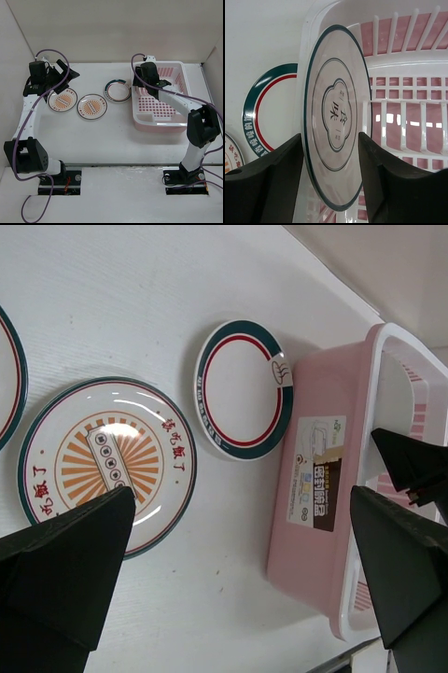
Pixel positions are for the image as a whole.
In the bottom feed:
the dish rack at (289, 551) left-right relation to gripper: Right
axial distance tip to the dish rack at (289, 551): 13.1 centimetres
